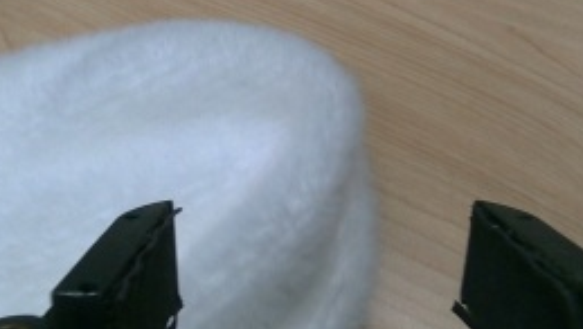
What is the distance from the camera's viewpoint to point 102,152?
0.178 metres

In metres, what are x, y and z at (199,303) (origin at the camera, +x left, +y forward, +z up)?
(0.029, 0.148, -0.043)

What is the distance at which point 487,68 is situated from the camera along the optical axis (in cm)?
21.0

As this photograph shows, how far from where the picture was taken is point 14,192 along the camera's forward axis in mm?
176

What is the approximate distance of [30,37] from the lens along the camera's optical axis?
0.215 m

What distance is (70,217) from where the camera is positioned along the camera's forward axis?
17.0 cm

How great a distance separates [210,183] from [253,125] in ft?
0.088

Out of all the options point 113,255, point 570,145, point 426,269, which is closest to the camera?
point 113,255

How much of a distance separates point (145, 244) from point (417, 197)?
0.406 ft

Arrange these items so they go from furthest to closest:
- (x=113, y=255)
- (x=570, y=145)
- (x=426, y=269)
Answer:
(x=570, y=145)
(x=426, y=269)
(x=113, y=255)

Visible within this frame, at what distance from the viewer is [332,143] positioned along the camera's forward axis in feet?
0.570

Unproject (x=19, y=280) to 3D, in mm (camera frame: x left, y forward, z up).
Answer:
(95, 165, -41)

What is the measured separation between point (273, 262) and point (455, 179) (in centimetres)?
7.9

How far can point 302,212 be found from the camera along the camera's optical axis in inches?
6.35

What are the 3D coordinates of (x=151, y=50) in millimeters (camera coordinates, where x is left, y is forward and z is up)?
(54, 193, 44)

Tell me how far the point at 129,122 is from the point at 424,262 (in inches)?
4.68

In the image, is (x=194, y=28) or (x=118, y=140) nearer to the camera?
(x=118, y=140)

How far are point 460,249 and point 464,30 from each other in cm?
10.0

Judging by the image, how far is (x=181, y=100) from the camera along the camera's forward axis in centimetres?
18.5

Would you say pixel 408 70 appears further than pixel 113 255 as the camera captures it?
Yes

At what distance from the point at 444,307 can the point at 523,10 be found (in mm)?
141

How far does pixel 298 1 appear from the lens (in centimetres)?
22.6

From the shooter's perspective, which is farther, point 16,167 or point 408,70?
point 408,70
